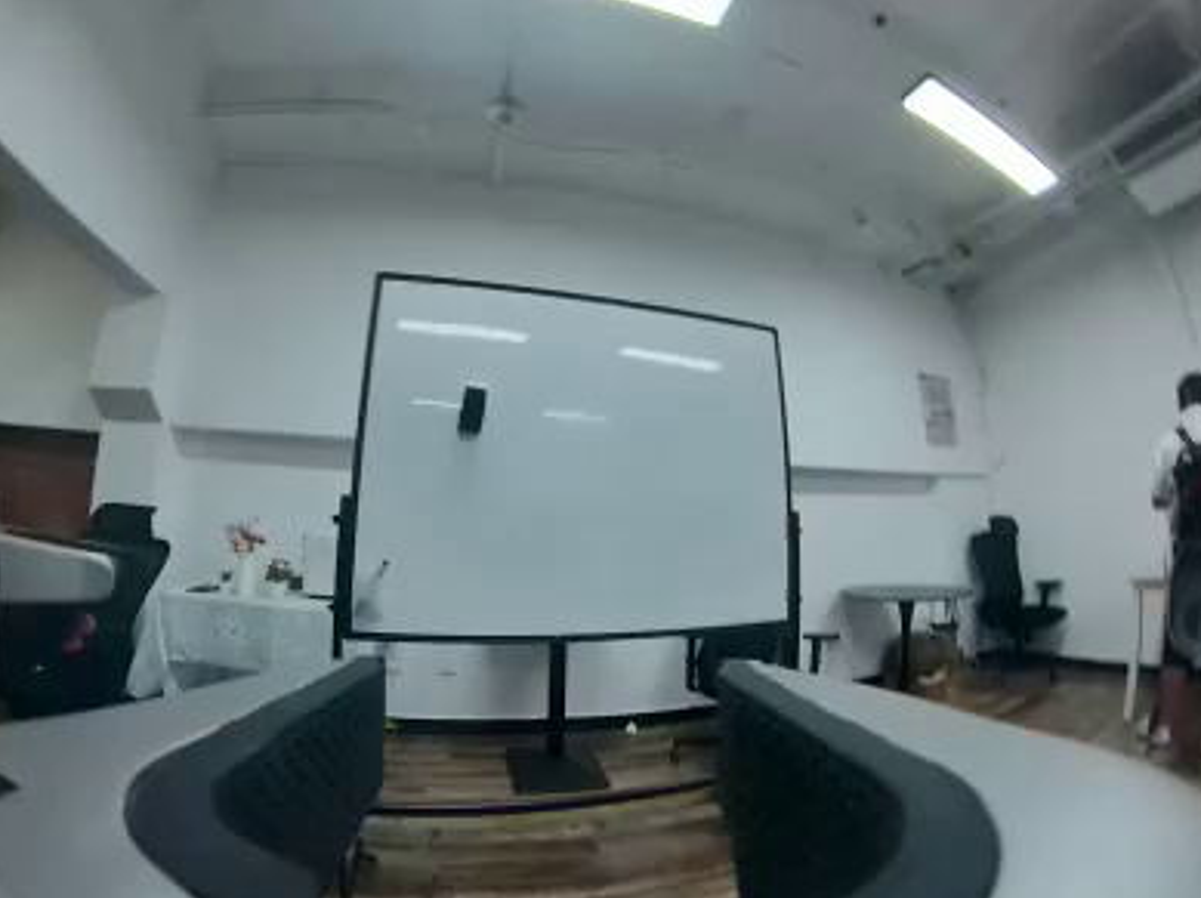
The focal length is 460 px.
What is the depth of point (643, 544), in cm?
117.3
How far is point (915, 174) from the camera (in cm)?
241.9
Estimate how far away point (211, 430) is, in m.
2.25
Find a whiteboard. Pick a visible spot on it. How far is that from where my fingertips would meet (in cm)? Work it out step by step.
Where the fingertips would meet: at (504, 655), depth ~ 10.7 cm
Whiteboard: at (572, 464), depth ~ 117.8 cm
Forward = object depth - fingertip depth = 117.8 - 10.7 = 107.1 cm
Right of the fingertips ~ 10.7 cm
Down from the fingertips ~ 1.7 cm
Straight-line distance = sqrt(forward**2 + right**2 + down**2) = sqrt(107.1**2 + 10.7**2 + 1.7**2) = 107.6 cm
